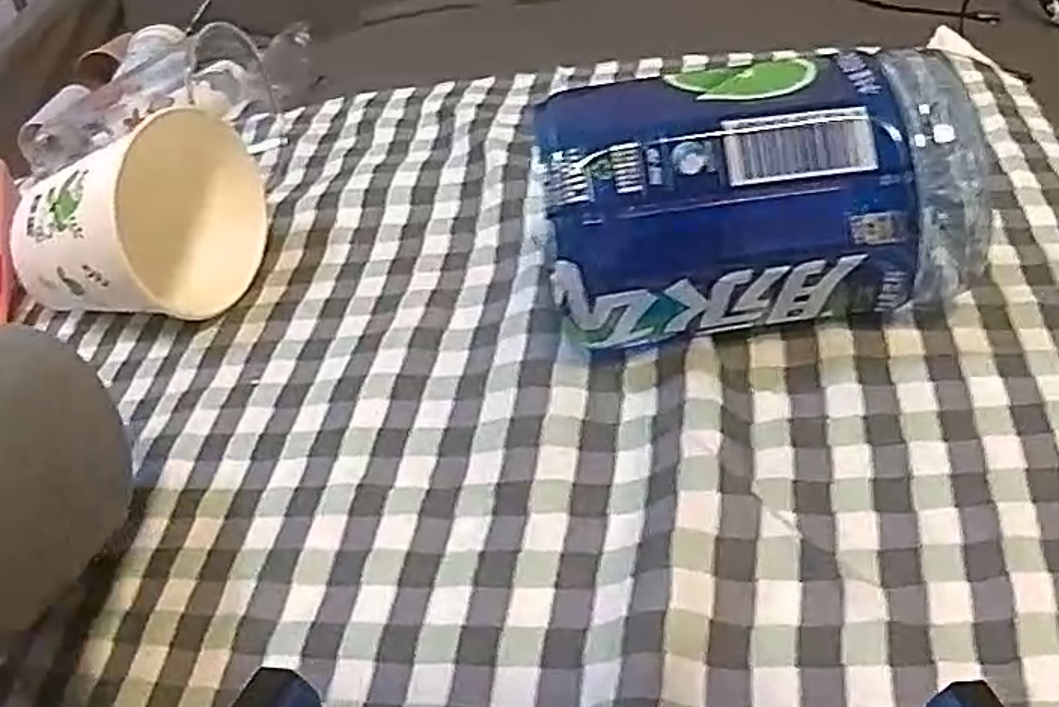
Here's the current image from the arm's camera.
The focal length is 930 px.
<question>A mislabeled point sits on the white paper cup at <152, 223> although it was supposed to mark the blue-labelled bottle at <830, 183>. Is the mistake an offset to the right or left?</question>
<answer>Left</answer>
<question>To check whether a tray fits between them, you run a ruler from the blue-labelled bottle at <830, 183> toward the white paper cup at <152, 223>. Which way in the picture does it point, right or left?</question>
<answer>Left</answer>
